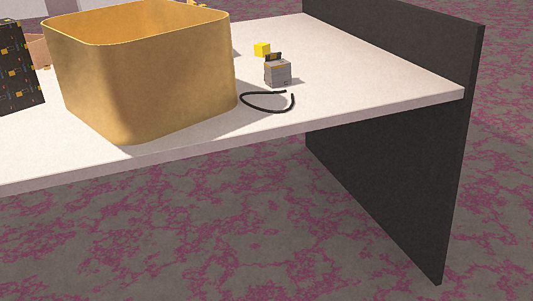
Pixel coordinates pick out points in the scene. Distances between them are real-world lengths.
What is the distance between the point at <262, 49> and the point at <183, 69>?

approx. 476mm

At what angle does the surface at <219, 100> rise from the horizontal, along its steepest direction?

approx. 90°

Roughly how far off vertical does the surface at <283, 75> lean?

approx. 0°

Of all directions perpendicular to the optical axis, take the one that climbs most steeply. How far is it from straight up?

approx. 29°

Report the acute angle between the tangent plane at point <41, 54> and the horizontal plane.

approx. 90°

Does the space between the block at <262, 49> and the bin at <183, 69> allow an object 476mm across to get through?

no

